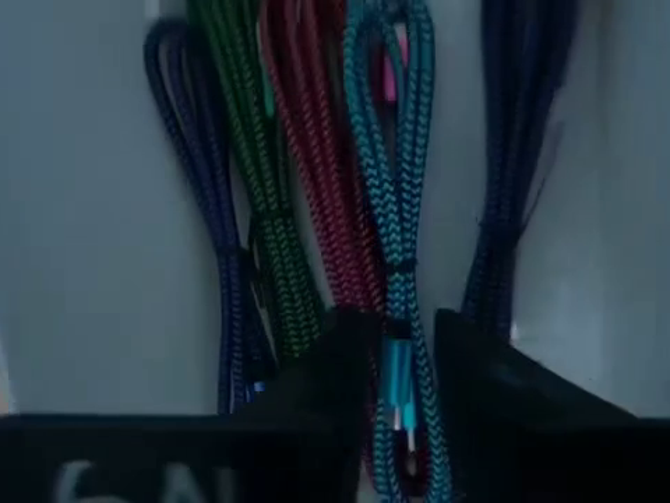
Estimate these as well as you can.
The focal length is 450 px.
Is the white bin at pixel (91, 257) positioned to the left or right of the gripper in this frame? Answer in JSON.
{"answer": "left"}
